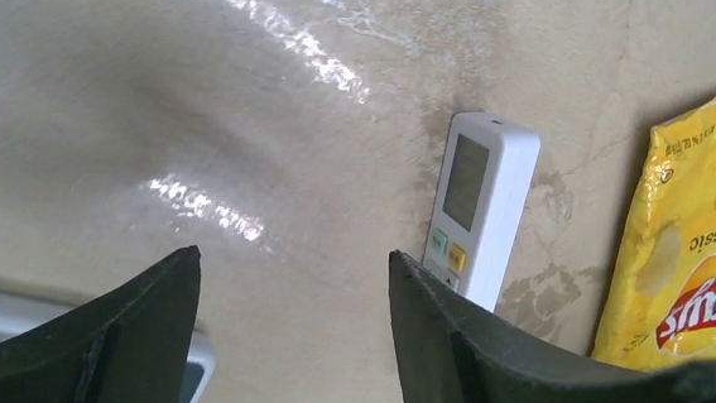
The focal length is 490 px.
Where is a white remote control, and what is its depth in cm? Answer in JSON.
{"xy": [490, 157], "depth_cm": 19.3}
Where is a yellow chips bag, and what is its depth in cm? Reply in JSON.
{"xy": [658, 321], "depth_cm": 32.5}
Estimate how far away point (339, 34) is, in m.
0.179
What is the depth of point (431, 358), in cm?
9.8
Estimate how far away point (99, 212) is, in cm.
17.1
